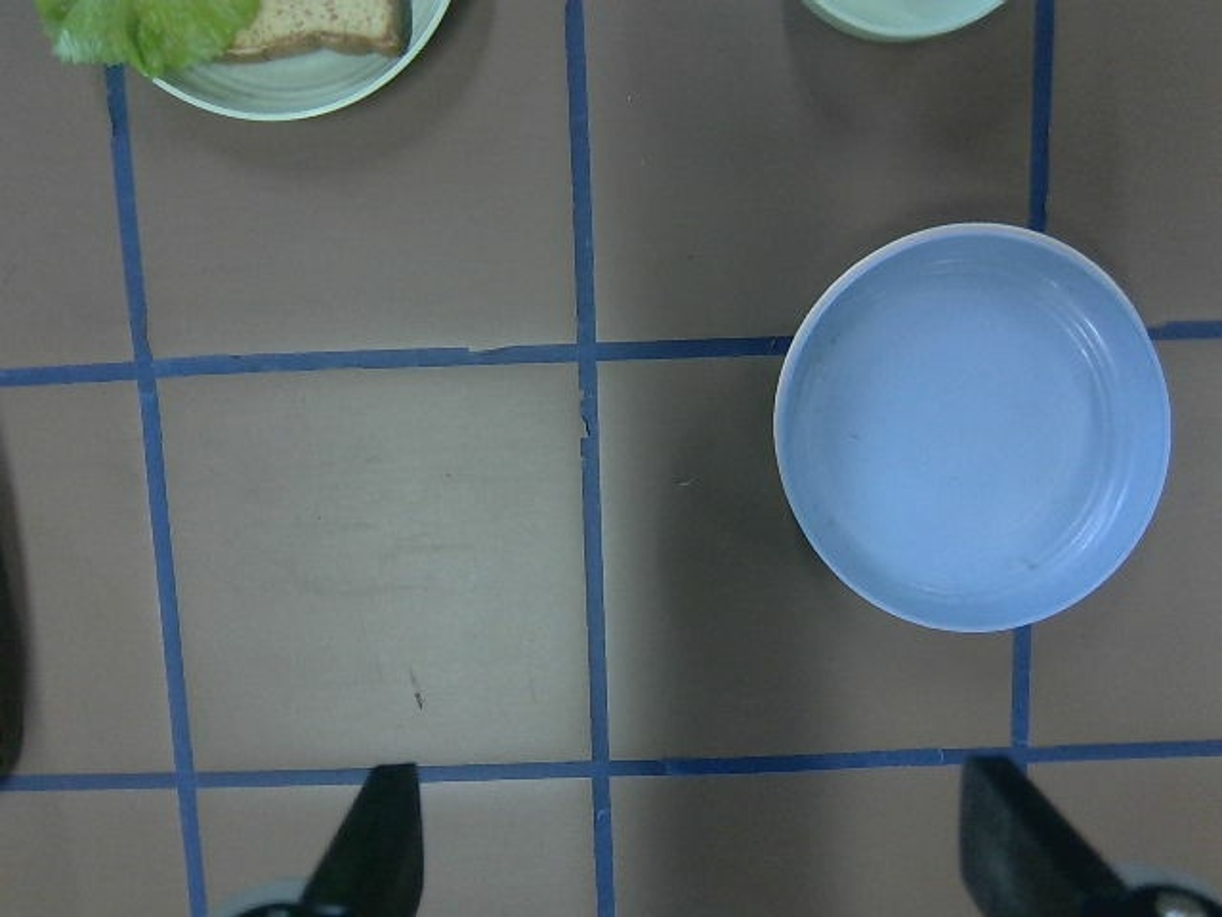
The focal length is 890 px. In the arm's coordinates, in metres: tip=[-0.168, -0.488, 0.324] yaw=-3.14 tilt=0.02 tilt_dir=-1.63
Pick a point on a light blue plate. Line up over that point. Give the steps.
Light blue plate: at (974, 419)
Going straight down, the gripper lands at: (642, 513)
Gap right in the picture ~ 0.177 m
Gap up in the picture ~ 0.049 m
Picture right, in the arm's axes = (cos(yaw), sin(yaw)) = (cos(-3.14), sin(-3.14)) = (-1.000, -0.002)
Picture up, in the arm's axes = (-sin(yaw), cos(yaw)) = (0.002, -1.000)
Move = gap right * picture right + gap up * picture up = 0.177 * (-1.000, -0.002) + 0.049 * (0.002, -1.000) = (-0.177, -0.049) m
Target = tip + move = (-0.168, -0.488) + (-0.177, -0.049) = (-0.345, -0.537) m
Distance to move = sqrt((-0.177)**2 + (-0.049)**2) = 0.184 m
Lined up before moving (within 0.02 m)? 0.184 >= 0.02, so no
